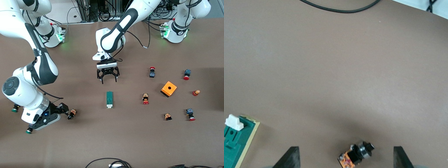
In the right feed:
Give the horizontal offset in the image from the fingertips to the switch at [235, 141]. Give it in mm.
It comes to 252 mm left.
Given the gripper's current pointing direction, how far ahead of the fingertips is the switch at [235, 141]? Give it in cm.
About 19.4 cm along the axis.
